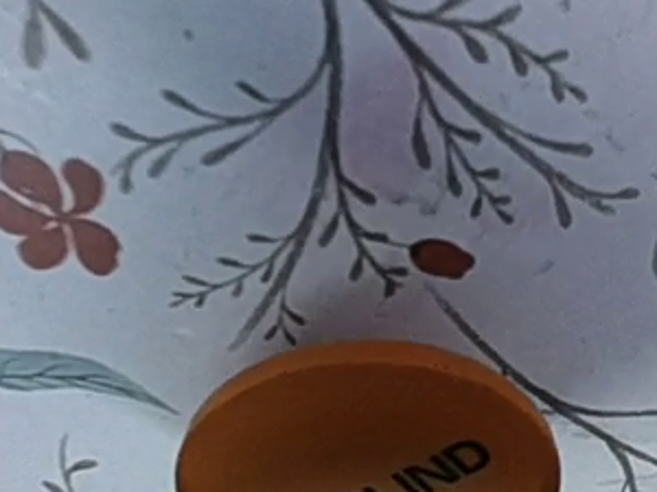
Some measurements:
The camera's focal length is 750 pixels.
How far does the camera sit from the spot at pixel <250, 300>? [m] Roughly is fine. The spot at pixel <250, 300> sits about 0.09 m away.
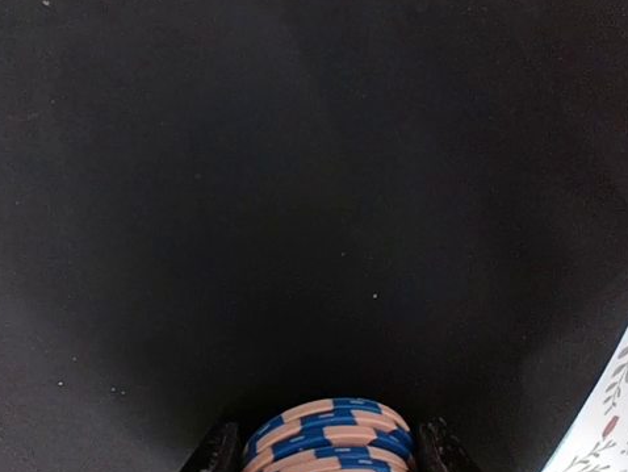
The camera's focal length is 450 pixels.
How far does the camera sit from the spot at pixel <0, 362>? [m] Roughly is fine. The spot at pixel <0, 362> sits about 0.08 m away.
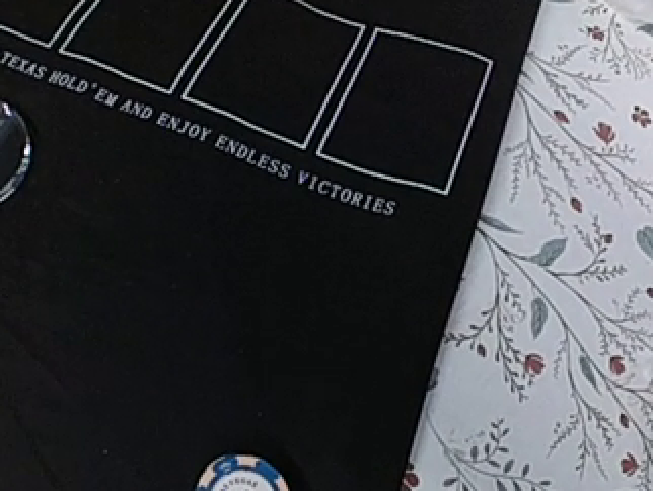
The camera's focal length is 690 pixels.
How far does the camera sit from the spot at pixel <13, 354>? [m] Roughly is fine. The spot at pixel <13, 354> sits about 0.29 m away.
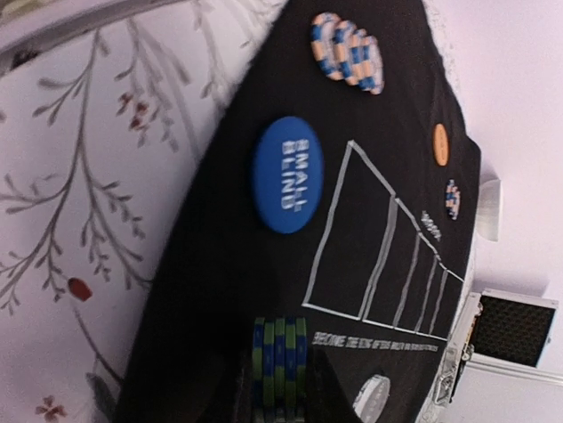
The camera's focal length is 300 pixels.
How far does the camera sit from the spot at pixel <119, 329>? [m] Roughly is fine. The spot at pixel <119, 329> sits about 0.08 m away.
